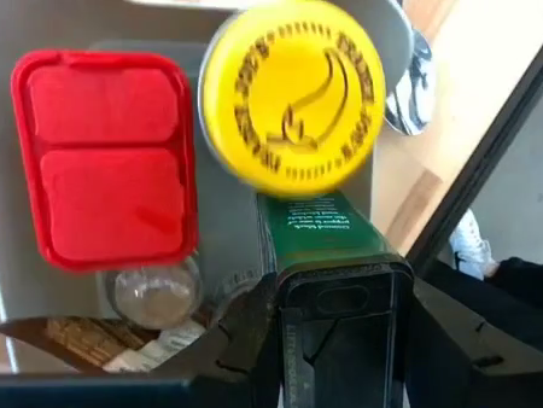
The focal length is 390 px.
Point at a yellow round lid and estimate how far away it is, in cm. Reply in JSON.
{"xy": [291, 91], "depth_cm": 9.7}
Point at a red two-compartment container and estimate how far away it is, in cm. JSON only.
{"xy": [104, 109], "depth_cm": 11.1}
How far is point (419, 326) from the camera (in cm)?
8.1
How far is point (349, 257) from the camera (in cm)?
9.1
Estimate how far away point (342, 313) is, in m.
0.09
